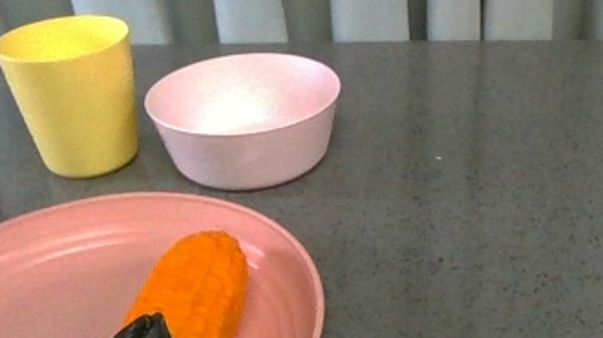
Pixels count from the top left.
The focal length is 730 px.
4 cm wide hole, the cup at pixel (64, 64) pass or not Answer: No
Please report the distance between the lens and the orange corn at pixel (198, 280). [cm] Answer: Roughly 30.6 cm
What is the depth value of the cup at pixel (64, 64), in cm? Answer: Roughly 40.3 cm
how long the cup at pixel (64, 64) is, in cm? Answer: Roughly 10.2 cm
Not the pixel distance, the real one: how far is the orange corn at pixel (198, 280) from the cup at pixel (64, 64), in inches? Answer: Roughly 6.8 in
